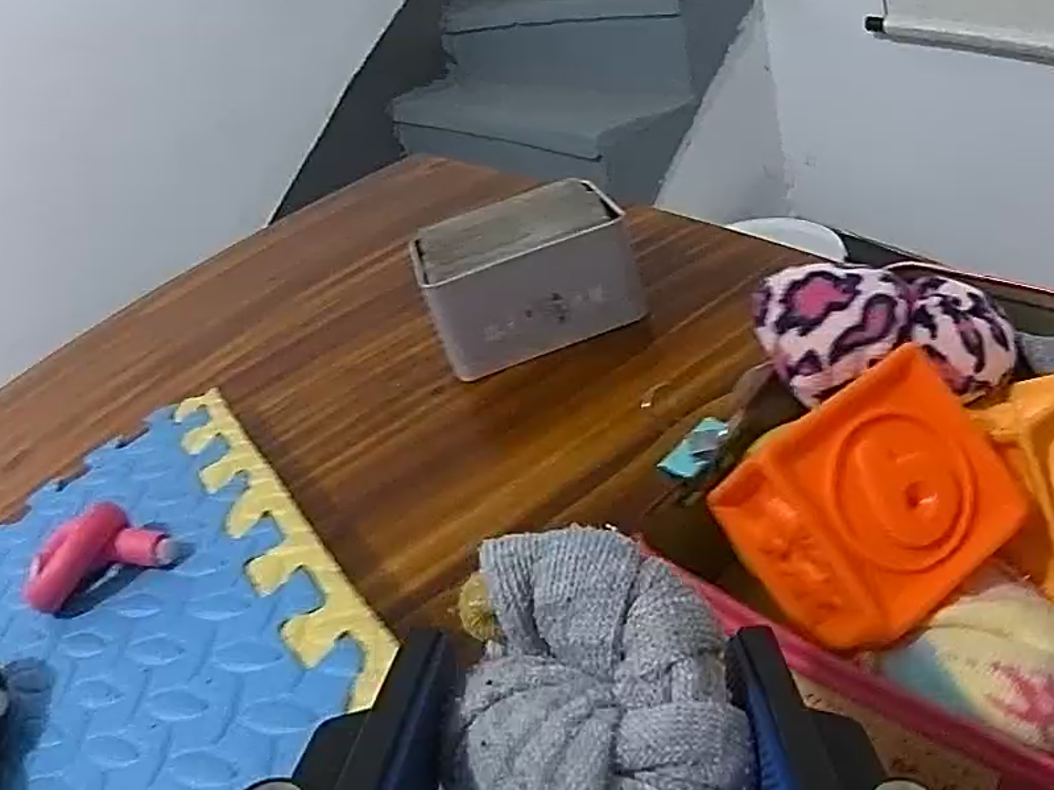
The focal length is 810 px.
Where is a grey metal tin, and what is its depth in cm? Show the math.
Location: (529, 292)
Opposite edges: (428, 311), (631, 238)
Size in the image = √((631 − 428)² + (311 − 238)²) = 216 px
Physical size ≈ 10.9 cm
Distance from the camera = focal length × physical size ÷ size in the image = 810 × 10.9 ÷ 216 = 40.9 cm
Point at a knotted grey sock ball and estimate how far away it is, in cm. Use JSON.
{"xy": [604, 720], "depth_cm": 9.4}
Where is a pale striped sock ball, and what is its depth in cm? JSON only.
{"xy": [997, 674], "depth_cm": 15.5}
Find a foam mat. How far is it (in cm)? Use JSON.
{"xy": [155, 735], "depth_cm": 24.3}
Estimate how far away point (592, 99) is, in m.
1.512
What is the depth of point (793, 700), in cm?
9.4
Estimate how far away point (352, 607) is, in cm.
27.4
